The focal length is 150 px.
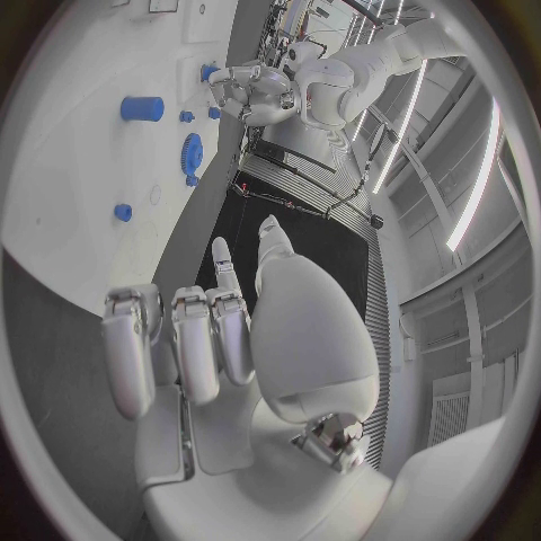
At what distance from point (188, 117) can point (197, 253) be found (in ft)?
1.224

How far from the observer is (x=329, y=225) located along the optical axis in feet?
3.990

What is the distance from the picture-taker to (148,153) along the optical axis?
12.3 cm

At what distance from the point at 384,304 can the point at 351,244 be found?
2.594 ft

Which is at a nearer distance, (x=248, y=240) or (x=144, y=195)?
(x=144, y=195)

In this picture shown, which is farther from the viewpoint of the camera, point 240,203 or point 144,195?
point 240,203

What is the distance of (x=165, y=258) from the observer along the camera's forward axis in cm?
25.6

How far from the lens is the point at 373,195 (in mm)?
2170

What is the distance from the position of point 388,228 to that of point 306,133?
2221 mm

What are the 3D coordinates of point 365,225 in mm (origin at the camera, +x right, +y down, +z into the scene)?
(1304, -462, 1692)

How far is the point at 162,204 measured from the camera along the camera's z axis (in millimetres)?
195

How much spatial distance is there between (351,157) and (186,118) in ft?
10.991

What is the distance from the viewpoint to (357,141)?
9.785 ft

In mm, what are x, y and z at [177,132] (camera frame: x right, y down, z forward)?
(-129, -162, 165)

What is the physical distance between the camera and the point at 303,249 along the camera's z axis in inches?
43.00

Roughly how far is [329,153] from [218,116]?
632 mm

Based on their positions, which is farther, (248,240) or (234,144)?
(248,240)

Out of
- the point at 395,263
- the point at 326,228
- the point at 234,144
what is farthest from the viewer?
the point at 395,263

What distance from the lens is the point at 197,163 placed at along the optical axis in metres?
0.234

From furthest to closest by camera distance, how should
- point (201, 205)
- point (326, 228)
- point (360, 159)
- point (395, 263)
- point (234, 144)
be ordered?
point (360, 159) → point (395, 263) → point (326, 228) → point (234, 144) → point (201, 205)

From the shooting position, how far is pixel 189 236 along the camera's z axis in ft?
1.205

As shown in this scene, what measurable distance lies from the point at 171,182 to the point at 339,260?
1.255m

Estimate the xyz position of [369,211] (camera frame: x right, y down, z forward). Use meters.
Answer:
(1.611, -0.734, 1.971)
